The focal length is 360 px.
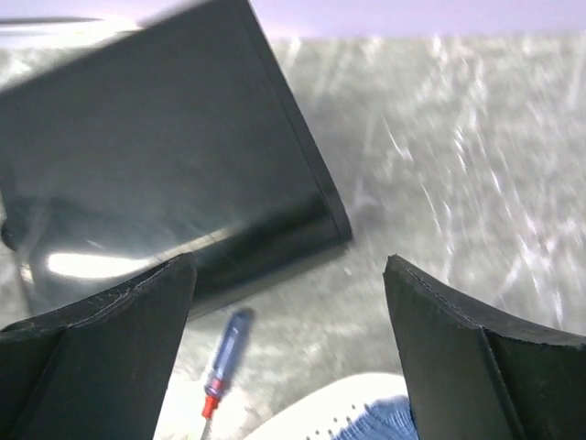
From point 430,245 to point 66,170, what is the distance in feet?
1.051

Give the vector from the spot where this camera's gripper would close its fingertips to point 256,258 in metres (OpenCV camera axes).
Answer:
(-0.020, 0.005, 0.061)

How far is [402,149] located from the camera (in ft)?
1.275

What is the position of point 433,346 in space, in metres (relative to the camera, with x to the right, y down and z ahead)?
(0.035, 0.033, 0.094)

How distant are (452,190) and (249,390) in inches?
11.54

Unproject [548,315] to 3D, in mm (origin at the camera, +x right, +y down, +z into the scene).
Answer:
(244, 96, 349)

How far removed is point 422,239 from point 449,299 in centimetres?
29.0

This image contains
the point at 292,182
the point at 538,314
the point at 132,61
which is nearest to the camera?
the point at 292,182

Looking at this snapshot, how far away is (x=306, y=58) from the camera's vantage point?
0.417 metres

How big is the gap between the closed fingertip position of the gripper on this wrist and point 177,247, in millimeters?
81

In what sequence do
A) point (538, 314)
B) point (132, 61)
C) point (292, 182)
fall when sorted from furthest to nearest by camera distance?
point (538, 314), point (132, 61), point (292, 182)

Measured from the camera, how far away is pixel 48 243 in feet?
0.678

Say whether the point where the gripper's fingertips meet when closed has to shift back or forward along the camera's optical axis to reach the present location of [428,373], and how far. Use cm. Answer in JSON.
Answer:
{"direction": "back", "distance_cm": 5.2}

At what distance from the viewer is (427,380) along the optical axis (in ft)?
0.322

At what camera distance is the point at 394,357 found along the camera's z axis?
35.4 cm

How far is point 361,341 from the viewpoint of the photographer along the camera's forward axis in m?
0.359

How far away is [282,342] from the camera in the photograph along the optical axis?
365 mm

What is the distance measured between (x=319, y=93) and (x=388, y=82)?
0.079 metres

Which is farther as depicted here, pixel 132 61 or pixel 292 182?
pixel 132 61

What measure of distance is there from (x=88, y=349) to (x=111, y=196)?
0.496ft

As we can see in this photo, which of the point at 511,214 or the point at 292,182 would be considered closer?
the point at 292,182

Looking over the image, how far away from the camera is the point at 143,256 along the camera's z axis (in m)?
0.200

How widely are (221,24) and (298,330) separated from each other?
10.99 inches

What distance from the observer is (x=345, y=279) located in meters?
0.371

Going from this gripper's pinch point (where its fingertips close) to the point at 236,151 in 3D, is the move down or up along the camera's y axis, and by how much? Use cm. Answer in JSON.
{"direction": "up", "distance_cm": 5.6}

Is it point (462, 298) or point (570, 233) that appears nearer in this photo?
point (462, 298)

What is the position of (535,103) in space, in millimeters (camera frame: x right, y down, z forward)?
(255, -124, 386)
